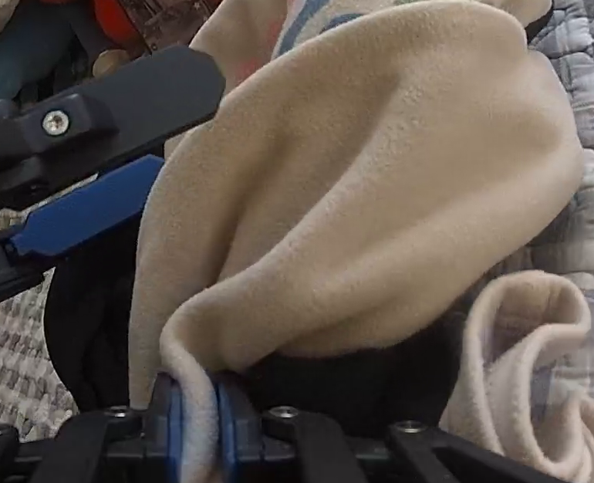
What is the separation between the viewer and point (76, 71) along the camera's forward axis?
28.33 inches

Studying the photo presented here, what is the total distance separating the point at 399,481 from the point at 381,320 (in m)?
0.03

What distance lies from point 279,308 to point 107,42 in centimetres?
60.6

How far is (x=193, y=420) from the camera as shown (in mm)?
103

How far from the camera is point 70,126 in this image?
0.09m

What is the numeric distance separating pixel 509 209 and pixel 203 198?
0.07 metres

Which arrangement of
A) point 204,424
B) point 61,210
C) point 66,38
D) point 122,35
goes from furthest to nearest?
point 66,38 → point 122,35 → point 61,210 → point 204,424

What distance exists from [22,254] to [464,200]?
0.447ft

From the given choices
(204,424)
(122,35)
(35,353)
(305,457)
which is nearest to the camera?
(305,457)

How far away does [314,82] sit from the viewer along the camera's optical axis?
11.0 cm

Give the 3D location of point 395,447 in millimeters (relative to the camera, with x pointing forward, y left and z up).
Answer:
(85, -16, -32)

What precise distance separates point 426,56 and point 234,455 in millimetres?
79

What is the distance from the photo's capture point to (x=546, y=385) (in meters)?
0.15

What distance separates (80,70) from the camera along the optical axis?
71.7cm

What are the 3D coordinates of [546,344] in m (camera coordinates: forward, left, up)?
(0.112, -0.053, -0.021)

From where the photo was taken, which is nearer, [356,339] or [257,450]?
[257,450]

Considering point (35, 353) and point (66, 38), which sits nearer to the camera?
point (35, 353)

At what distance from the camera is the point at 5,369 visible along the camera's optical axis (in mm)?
433

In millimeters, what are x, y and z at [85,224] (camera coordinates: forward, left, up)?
(178, 69, 6)

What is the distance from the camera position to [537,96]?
4.43 inches

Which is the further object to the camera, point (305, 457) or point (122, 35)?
point (122, 35)

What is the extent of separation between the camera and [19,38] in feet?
2.01

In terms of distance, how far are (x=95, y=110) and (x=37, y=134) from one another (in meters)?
0.01
